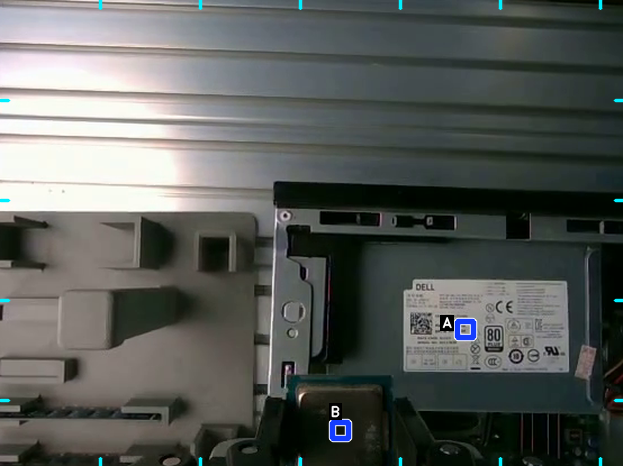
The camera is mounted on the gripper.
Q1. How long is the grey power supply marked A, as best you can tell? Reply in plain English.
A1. I'd put the grey power supply marked A at 11.4 centimetres.

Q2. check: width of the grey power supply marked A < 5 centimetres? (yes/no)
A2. no

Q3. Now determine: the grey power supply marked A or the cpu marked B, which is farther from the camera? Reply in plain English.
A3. Probably the grey power supply.

